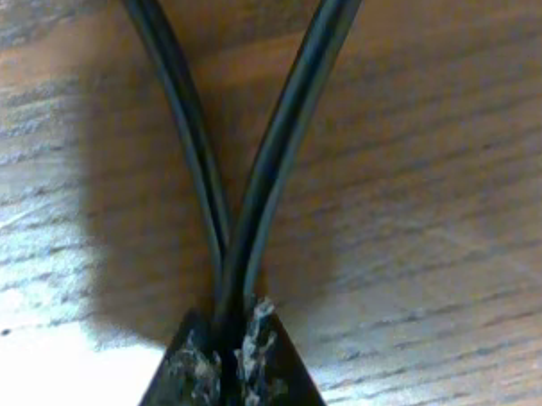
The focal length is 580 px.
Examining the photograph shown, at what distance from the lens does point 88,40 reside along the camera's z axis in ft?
0.268

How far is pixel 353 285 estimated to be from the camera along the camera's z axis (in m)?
0.096

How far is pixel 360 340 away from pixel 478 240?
2.5cm

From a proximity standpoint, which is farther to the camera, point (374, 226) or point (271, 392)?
point (374, 226)

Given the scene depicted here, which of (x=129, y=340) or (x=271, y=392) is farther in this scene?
(x=129, y=340)

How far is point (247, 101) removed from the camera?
0.279 ft

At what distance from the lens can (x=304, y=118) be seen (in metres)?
0.085

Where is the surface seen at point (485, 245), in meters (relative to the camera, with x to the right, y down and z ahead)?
(0.033, 0.006, 0.094)

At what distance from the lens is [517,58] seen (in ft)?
0.279

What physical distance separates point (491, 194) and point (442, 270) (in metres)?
0.014

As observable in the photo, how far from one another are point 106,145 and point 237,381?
39mm

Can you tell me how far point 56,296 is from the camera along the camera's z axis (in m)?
0.095

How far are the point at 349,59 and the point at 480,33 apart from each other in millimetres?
19

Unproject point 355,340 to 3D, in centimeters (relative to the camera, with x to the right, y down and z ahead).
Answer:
(1.3, 2.2, 9.9)

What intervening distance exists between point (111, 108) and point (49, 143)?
1.2 cm

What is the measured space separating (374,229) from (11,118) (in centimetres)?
5.9

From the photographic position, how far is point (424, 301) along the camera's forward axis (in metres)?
0.097

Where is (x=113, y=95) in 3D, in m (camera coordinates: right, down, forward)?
(-0.024, -0.016, 0.085)

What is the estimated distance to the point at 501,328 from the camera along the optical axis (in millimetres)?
99

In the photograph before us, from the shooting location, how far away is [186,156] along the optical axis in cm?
8.6
